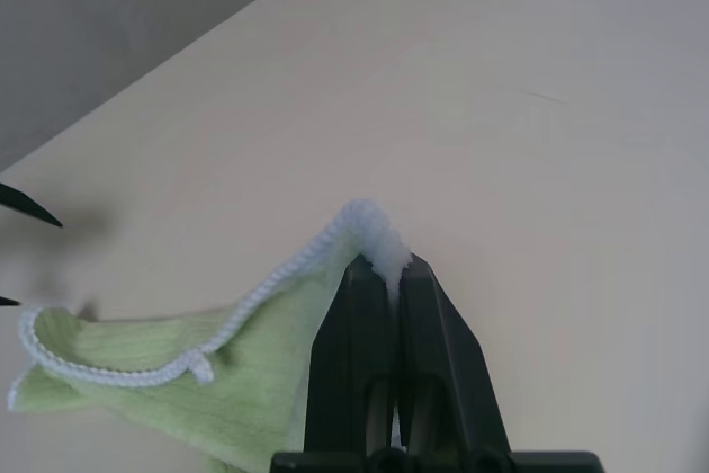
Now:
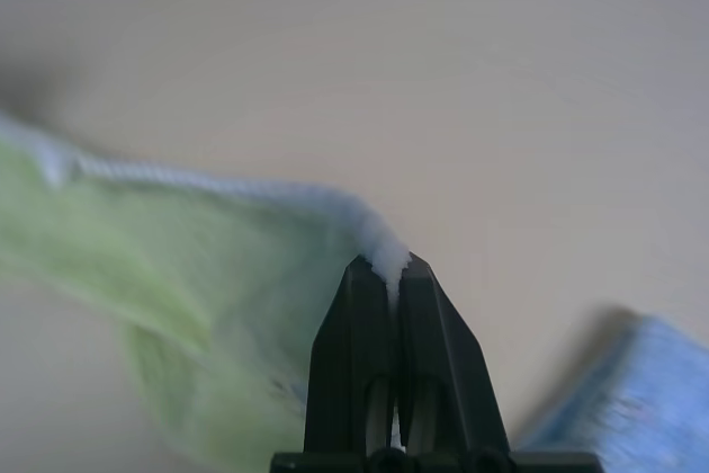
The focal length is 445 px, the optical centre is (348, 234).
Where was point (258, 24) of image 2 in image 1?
[281, 117]
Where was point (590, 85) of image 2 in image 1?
[637, 112]
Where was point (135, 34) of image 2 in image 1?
[168, 148]
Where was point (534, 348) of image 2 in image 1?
[646, 423]
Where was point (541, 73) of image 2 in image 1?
[580, 110]
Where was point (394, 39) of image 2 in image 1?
[418, 106]
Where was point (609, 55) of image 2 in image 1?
[651, 78]
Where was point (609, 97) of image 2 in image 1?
[662, 121]
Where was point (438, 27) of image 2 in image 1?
[460, 85]
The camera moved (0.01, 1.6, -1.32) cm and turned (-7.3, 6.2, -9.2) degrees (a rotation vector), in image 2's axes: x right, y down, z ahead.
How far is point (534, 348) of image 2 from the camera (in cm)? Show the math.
Match in image 1: (646, 423)
Lens distortion: small
Without the rotation = (646, 423) rotated by (7.3, -6.2, 9.2) degrees = (543, 387)
Shift in y = 387 - 348 = 39 px
Pixels from centre = 387 - 234 = 153 px
Depth = (focal length × move down - pixels from centre × move ahead) / shift = (445 × 1.6 - 153 × (-1.32)) / 39 = (712 - (-201.96)) / 39 = 913.96 / 39 = 23.4 cm
